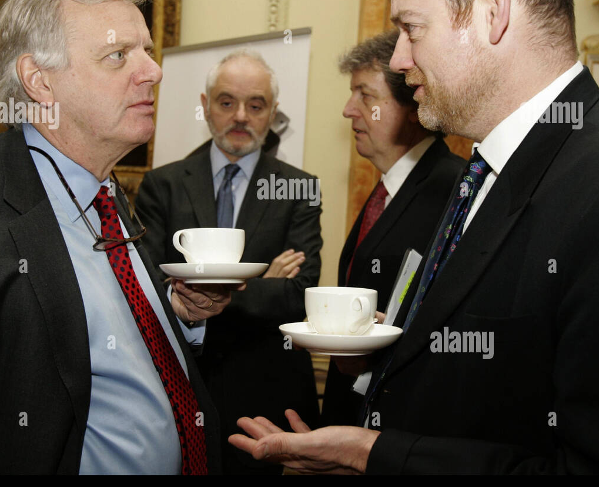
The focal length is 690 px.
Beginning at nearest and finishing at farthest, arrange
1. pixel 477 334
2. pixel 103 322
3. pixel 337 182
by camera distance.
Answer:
1. pixel 477 334
2. pixel 103 322
3. pixel 337 182

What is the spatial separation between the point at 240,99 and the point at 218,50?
1.27 meters

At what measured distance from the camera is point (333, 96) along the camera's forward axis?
4.98 metres

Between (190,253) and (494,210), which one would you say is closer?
(494,210)

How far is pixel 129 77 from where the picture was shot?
1869 millimetres

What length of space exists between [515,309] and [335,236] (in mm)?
3649

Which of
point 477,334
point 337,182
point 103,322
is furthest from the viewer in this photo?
point 337,182

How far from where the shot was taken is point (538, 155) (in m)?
1.45

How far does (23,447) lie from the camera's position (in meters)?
1.48

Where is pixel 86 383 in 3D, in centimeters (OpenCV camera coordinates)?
(-48, 31, 155)

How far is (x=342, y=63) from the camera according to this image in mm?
3262

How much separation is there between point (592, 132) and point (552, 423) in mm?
585

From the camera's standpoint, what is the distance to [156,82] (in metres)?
1.97

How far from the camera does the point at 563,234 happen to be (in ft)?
4.25

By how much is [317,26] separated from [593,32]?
6.34ft

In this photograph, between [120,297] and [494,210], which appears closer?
[494,210]

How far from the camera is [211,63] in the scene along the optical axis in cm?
452

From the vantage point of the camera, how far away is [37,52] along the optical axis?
1.80m

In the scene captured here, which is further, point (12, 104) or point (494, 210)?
point (12, 104)

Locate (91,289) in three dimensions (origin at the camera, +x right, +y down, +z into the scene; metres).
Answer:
(-0.51, 0.11, 1.69)

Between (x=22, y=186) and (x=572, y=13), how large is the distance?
1.34 meters

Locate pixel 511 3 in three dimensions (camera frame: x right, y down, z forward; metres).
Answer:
(0.47, -0.53, 1.51)

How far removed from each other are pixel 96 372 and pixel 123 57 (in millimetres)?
862
